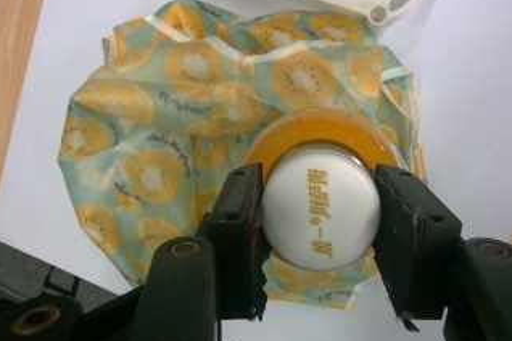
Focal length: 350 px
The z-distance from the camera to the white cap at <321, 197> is 3.6 in.
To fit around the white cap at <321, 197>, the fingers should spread 1.2 in.
